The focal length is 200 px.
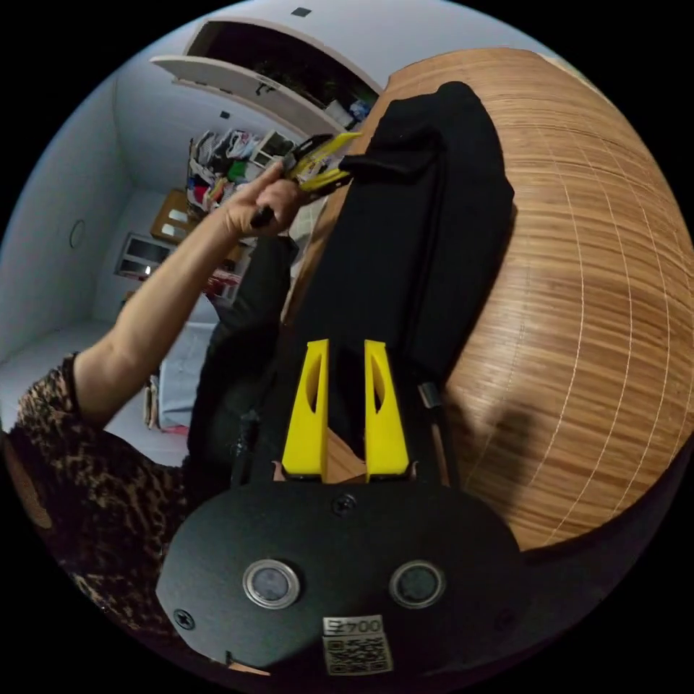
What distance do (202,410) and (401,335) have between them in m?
0.401

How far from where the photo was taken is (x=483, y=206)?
0.490ft

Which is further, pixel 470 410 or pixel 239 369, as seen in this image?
pixel 239 369

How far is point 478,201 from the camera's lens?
0.153 metres

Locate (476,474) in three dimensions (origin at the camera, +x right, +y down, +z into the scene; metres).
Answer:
(0.122, 0.116, 0.153)

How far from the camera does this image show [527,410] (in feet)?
0.440

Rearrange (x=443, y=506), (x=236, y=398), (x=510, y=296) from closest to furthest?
(x=443, y=506), (x=510, y=296), (x=236, y=398)

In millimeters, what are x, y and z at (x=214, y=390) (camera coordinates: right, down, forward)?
(-271, 72, 352)

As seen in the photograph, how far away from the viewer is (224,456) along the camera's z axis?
0.992 feet

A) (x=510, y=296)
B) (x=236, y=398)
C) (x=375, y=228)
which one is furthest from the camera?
(x=236, y=398)

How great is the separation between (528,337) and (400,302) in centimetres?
12.7

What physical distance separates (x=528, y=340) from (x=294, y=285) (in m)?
0.425

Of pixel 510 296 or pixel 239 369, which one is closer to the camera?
pixel 510 296

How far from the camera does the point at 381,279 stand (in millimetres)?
204

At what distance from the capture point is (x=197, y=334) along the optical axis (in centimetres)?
94.3

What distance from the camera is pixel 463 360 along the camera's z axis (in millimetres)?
183

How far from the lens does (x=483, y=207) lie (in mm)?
150

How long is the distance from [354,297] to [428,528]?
0.711 feet

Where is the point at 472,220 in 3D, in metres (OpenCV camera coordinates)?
(0.127, -0.138, 0.160)

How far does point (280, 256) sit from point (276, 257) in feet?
0.050

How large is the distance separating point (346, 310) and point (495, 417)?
7.53 inches

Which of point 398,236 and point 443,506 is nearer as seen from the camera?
point 443,506

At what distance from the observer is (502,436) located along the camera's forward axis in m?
0.146
